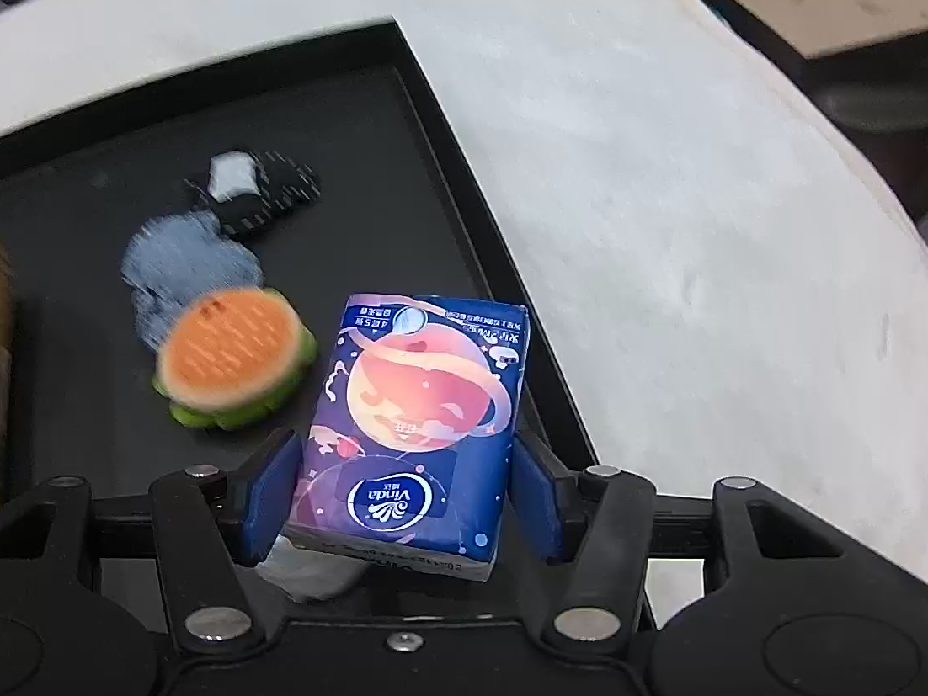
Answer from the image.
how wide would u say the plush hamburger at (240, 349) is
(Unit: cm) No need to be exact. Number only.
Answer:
6
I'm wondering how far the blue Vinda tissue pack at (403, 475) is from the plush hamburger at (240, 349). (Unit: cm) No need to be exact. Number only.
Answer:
12
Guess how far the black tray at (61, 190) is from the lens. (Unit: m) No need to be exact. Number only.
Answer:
0.33
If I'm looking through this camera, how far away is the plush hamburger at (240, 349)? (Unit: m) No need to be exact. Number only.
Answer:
0.22
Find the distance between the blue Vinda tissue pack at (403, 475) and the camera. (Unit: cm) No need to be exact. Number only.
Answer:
12
